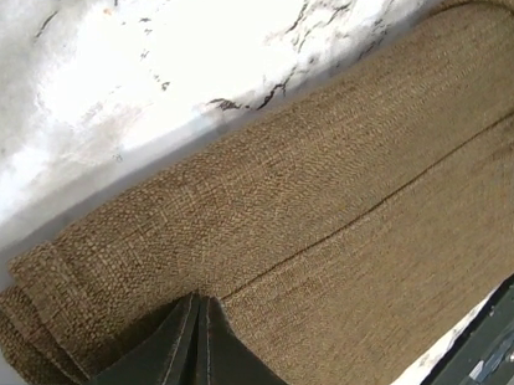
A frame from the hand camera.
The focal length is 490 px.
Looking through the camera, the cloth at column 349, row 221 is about 0.176 m away.
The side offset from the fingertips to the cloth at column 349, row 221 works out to 0.054 m to the right.
